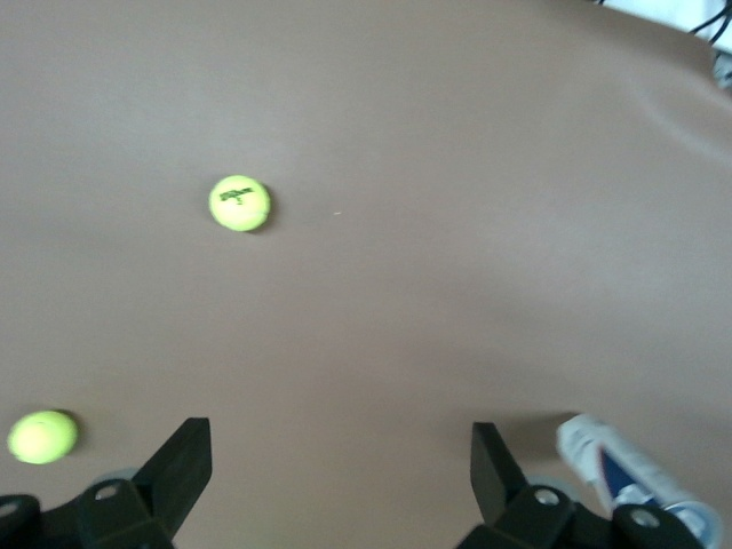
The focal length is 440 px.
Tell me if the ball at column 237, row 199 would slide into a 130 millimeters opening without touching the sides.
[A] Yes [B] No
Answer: [A]
